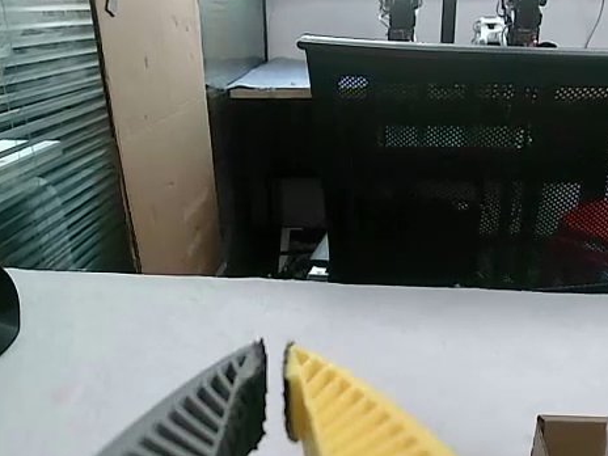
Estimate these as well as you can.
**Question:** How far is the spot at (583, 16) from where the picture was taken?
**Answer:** 182.7 cm

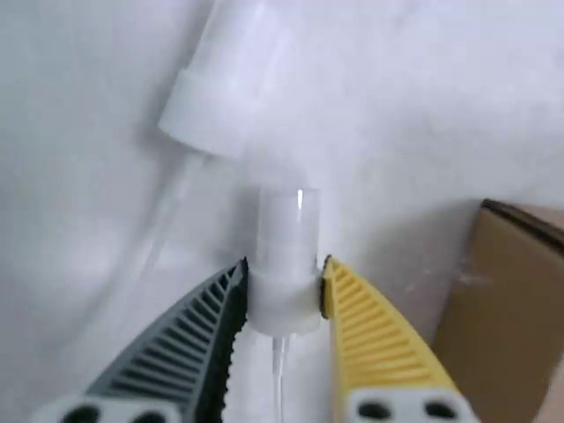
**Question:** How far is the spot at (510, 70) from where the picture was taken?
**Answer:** 12.1 cm

